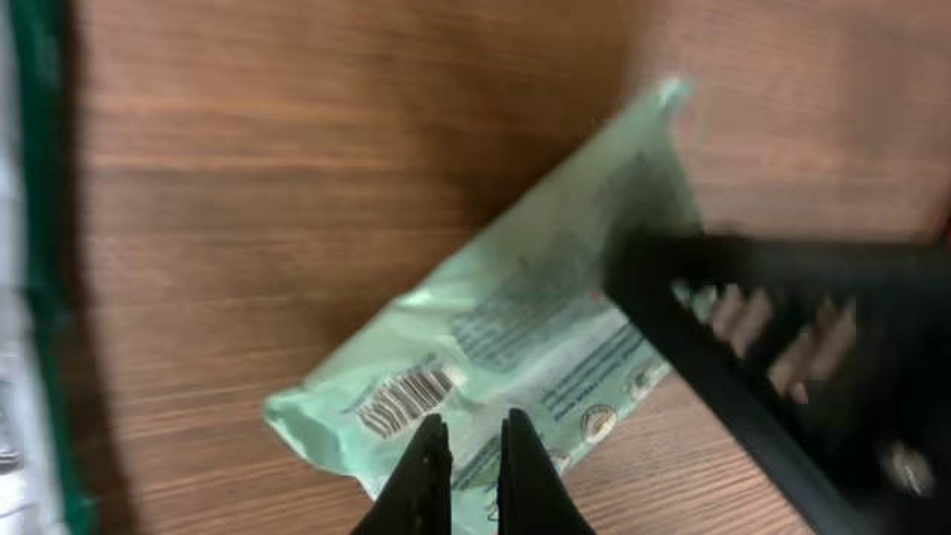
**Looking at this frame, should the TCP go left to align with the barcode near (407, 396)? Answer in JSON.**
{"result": true}

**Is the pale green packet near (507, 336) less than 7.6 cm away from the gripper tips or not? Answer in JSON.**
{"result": true}

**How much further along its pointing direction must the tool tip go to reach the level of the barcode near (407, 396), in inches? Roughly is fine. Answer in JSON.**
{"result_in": 1}

